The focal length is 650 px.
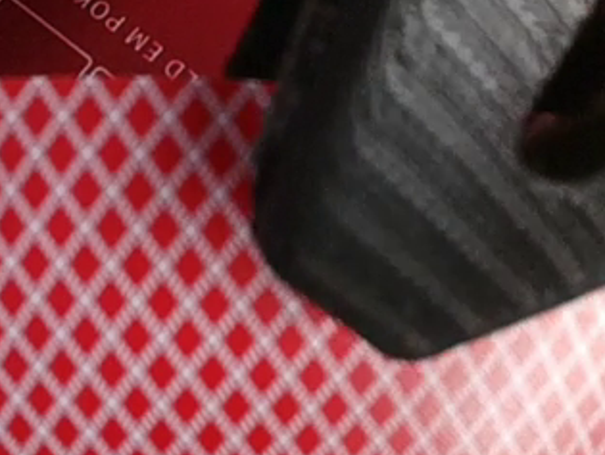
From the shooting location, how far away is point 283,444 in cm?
5.0

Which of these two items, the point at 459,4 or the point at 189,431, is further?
the point at 189,431

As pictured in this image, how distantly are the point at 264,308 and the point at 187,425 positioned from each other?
0.038 feet

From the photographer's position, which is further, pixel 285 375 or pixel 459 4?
pixel 285 375

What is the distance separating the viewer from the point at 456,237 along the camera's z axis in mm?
35

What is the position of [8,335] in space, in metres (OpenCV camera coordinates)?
(-0.023, 0.008, 0.047)

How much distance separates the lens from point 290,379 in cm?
5.0

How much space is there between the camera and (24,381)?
1.88 inches

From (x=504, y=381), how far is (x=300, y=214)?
2.8cm

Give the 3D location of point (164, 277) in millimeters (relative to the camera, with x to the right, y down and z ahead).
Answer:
(-10, 4, 48)

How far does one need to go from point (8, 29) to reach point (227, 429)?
0.519ft

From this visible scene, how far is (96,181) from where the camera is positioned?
4.6 centimetres

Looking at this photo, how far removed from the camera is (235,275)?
0.159 feet

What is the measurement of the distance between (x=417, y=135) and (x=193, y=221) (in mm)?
21

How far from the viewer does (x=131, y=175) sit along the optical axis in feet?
0.151

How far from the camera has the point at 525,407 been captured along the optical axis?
0.174ft

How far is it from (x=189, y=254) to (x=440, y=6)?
27 mm

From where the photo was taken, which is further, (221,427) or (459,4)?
(221,427)

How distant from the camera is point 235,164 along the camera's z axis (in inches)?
1.84

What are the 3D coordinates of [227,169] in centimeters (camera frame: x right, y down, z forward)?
(-0.5, -0.4, 4.7)
